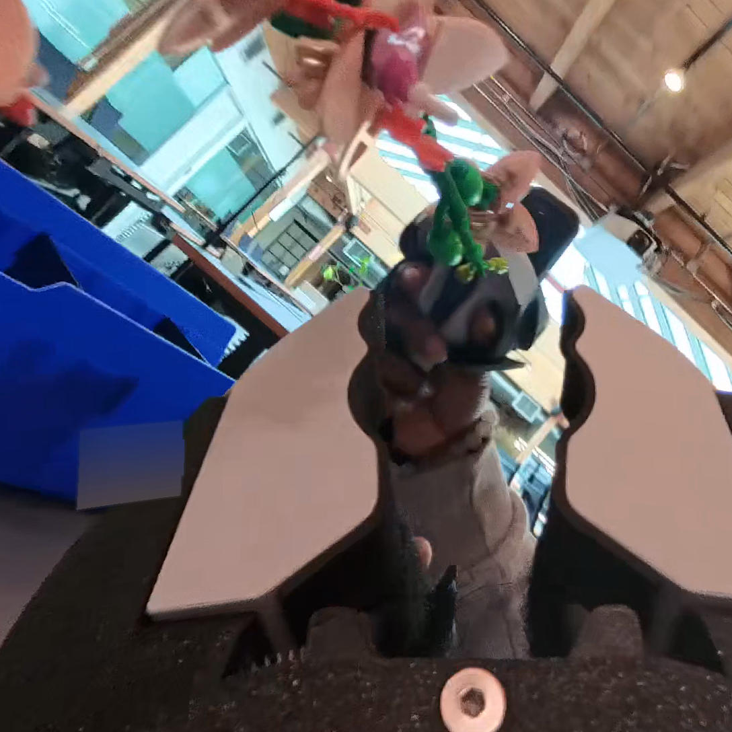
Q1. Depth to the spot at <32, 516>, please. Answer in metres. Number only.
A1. 0.321

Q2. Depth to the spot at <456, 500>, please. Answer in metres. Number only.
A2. 0.302

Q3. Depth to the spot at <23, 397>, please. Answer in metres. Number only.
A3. 0.286

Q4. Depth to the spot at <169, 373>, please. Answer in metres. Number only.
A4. 0.315

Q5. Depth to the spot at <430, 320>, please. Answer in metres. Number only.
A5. 0.244

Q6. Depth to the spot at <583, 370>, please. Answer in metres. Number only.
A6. 0.092

